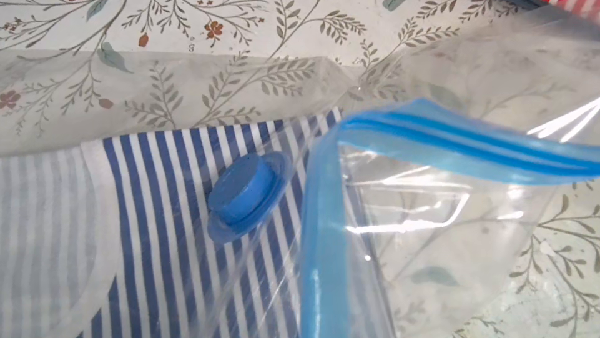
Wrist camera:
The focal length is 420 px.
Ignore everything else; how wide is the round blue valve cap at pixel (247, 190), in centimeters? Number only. 3.5
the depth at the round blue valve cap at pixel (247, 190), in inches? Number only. 8.6
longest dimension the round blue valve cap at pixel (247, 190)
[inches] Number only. 2.3
